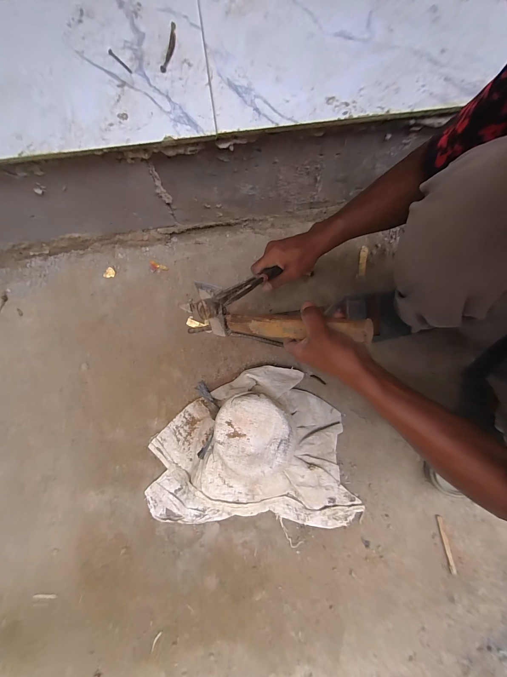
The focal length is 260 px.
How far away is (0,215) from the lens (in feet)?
1.586

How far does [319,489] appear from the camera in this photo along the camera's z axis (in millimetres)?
496

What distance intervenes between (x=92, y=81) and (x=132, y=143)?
4.96 inches

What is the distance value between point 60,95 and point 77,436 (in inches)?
23.12

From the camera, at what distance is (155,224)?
1.846ft

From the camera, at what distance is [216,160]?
0.437 m

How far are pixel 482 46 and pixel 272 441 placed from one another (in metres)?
0.694

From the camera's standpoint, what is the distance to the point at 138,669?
46.7 centimetres

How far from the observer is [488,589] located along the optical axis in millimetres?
490

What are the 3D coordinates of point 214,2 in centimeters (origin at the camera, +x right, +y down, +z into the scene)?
(-6.3, -54.2, 42.1)

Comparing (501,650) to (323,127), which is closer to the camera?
(323,127)

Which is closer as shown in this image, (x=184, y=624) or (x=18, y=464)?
(x=184, y=624)

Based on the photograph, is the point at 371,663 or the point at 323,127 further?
the point at 371,663

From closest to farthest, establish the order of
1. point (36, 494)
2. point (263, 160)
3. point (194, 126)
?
point (194, 126), point (263, 160), point (36, 494)

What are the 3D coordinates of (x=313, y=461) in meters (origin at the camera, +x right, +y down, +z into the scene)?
(0.117, 0.238, 0.505)

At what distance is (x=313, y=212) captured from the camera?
0.592m

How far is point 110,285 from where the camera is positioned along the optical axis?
0.594 m

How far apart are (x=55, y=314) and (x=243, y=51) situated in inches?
23.75

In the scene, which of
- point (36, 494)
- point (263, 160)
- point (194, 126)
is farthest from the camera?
point (36, 494)

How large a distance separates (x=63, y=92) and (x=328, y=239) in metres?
0.448

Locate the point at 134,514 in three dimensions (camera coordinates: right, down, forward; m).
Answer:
(-0.234, 0.345, 0.511)

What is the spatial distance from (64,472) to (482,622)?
847 millimetres

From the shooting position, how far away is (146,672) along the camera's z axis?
46.7 centimetres
